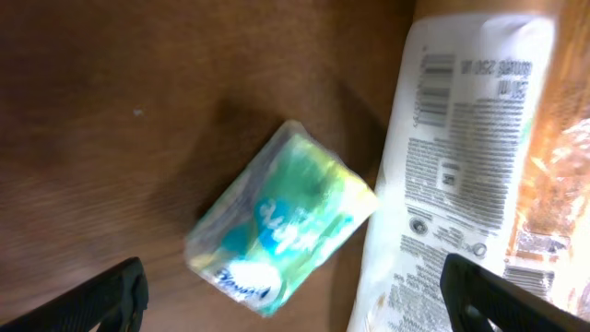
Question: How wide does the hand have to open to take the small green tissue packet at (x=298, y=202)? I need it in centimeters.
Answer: 7.1 cm

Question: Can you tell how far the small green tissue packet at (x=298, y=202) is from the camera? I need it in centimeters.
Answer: 11.6 cm

